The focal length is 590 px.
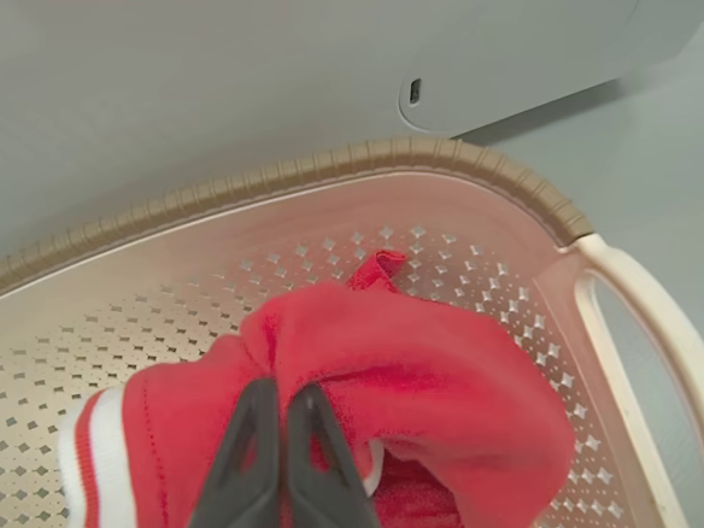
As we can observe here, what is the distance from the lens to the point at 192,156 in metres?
0.24

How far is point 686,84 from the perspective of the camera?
0.39 metres

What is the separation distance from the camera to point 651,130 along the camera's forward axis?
37.8 cm

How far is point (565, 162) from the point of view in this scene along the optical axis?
363 millimetres

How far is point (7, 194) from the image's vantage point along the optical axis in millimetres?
217

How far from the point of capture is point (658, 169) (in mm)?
372

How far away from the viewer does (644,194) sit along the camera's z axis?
0.36 m

